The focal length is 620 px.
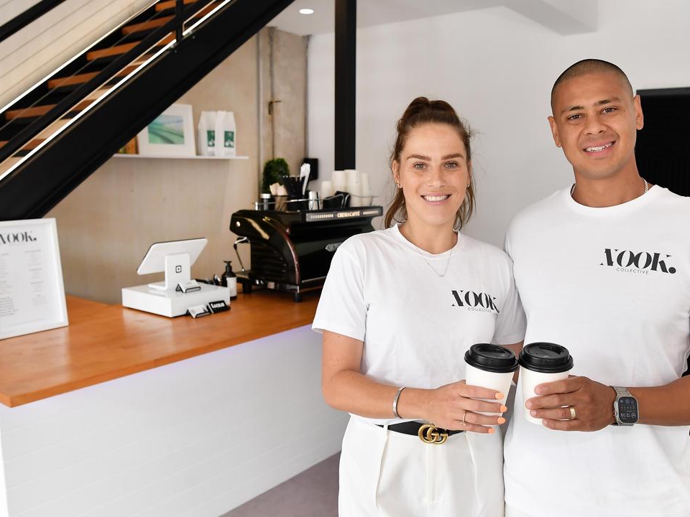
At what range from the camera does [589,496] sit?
57.4 inches

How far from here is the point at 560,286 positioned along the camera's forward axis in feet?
5.04

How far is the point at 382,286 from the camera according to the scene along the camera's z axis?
1590mm

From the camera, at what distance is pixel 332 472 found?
339 cm

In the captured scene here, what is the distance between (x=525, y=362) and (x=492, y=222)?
402cm

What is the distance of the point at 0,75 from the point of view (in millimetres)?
3829

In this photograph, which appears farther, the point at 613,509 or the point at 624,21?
the point at 624,21

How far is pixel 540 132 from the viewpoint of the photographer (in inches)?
189

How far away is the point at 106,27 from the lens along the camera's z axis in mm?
4189

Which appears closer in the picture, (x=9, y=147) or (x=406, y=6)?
(x=9, y=147)

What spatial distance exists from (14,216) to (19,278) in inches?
10.5

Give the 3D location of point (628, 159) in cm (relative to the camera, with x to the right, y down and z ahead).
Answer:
(71, -25, 153)

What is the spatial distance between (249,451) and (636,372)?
2068 mm

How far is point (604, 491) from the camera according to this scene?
4.77 feet

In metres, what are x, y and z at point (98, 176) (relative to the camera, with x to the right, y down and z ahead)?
(-1.82, -0.61, 4.56)

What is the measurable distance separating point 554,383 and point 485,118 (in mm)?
4159

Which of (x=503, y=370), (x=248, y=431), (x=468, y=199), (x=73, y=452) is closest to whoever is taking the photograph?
(x=503, y=370)

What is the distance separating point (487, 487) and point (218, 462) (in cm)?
167

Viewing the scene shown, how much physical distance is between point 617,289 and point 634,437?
35 cm

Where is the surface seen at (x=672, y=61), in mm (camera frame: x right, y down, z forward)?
(2246, -1353, 4225)

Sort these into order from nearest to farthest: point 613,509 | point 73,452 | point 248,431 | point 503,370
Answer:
point 503,370 → point 613,509 → point 73,452 → point 248,431

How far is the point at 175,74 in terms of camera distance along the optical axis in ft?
10.4

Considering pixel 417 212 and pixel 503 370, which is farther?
pixel 417 212
